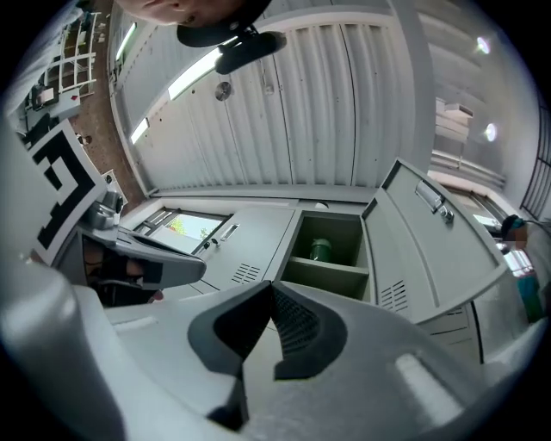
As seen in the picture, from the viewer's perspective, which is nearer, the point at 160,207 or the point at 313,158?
the point at 313,158

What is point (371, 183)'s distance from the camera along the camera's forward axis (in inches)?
49.21

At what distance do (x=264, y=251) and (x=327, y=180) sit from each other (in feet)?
4.447

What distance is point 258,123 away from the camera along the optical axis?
4.357ft

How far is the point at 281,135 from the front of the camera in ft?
4.365

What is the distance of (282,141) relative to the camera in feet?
4.497

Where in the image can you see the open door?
[430, 251]

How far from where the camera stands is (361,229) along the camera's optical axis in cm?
47.8

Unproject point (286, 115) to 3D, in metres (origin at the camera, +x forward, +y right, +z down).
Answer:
(1.176, 0.142, -1.077)

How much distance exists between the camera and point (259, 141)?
1470mm

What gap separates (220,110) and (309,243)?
1893 mm

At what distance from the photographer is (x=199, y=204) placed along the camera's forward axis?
220.3cm

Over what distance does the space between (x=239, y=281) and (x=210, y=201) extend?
1972mm

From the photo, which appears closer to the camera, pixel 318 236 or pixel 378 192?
pixel 378 192

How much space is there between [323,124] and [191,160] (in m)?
2.202

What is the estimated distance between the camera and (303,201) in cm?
147.4

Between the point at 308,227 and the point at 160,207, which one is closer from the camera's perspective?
the point at 308,227

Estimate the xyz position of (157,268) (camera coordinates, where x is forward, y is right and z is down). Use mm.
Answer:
(79, -92, 41)
